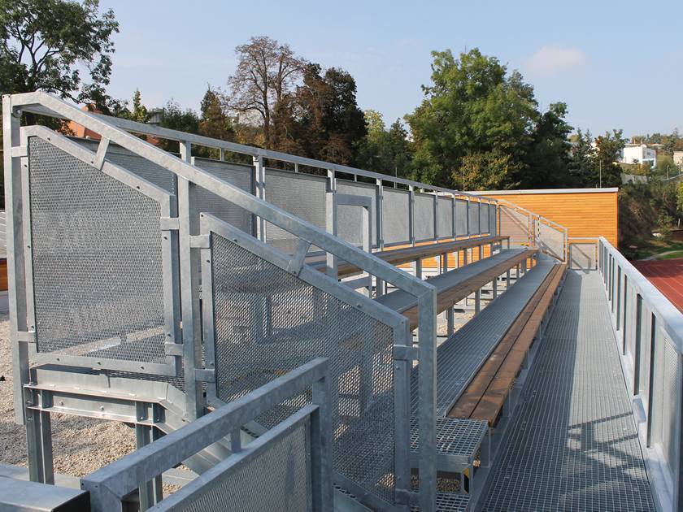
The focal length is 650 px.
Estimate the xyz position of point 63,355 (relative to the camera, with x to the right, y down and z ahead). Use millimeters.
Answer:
(-1390, 498, 3270)

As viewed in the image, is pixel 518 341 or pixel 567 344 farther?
pixel 567 344

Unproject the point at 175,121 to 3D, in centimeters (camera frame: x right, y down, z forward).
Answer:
(-1092, -884, 4291)

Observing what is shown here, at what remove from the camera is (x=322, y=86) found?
40188mm

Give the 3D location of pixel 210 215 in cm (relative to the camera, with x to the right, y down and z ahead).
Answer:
(-57, -18, 284)

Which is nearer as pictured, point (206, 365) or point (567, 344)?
point (206, 365)

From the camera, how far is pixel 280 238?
541 cm

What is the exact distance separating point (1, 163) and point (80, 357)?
24477mm

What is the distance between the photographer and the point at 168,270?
299 cm

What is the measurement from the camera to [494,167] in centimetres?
4378

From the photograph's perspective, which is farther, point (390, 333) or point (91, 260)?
point (91, 260)

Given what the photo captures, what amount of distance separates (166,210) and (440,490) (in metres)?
1.97

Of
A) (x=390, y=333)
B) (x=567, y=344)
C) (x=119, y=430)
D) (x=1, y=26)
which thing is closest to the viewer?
(x=390, y=333)

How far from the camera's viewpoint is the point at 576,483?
3.82 meters

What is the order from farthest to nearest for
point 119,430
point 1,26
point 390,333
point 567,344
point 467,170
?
point 467,170
point 1,26
point 567,344
point 119,430
point 390,333

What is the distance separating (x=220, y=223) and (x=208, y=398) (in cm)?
79

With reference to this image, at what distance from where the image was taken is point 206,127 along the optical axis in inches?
1489

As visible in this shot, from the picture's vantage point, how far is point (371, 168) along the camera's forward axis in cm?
4641

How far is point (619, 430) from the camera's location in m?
4.72

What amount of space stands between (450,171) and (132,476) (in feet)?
154

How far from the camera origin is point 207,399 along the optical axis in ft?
9.66

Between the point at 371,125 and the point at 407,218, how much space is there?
229ft

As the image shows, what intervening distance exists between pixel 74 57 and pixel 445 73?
1194 inches
